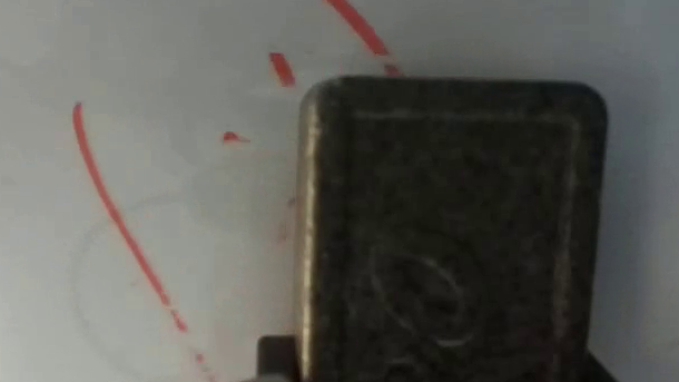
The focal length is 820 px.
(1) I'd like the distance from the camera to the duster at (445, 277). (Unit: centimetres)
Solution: 14 cm
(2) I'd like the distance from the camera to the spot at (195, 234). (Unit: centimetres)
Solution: 18 cm
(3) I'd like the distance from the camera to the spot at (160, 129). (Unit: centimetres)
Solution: 18 cm
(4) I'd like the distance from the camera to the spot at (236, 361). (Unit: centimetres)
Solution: 18 cm
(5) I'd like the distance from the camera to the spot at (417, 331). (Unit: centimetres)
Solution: 14 cm
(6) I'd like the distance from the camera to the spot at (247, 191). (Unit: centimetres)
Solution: 18 cm
